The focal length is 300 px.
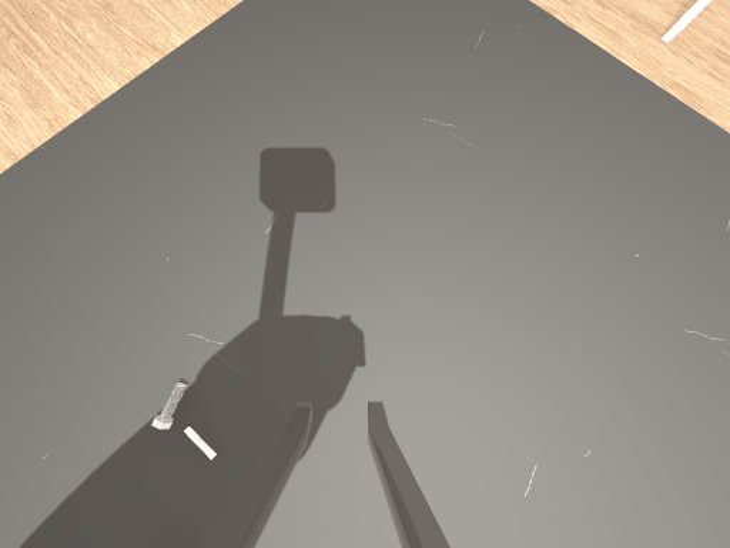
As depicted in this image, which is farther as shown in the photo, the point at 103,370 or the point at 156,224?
the point at 156,224

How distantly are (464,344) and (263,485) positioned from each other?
0.24m

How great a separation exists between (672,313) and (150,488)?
1.811ft

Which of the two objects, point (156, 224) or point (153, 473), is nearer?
point (153, 473)

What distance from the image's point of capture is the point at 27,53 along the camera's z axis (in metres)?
1.19

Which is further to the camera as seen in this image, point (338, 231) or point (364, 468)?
point (338, 231)

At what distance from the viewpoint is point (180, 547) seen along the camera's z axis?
268 mm

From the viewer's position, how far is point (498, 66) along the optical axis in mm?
387

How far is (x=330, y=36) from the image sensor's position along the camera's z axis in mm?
400

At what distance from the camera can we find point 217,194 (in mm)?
347

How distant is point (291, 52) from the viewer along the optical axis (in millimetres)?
394

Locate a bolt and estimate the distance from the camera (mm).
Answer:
[170,408], 284 mm

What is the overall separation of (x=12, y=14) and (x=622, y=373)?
2.29m

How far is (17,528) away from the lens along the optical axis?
0.27 meters

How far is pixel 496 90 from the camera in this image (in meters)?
0.38

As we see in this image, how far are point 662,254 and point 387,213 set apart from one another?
0.31 m

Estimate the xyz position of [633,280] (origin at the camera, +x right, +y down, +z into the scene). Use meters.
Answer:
(0.292, 0.007, 0.322)

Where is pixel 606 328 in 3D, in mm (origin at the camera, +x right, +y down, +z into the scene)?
(253, 57, 310)
